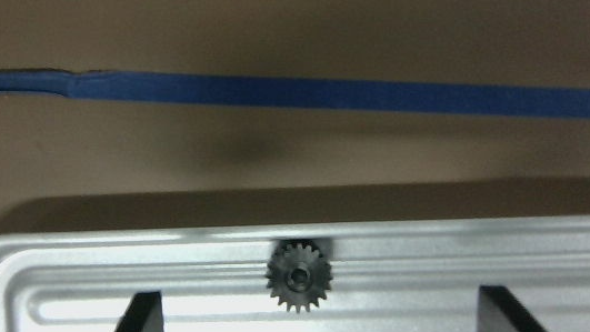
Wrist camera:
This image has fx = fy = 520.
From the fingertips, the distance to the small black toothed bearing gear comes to 0.9 centimeters.
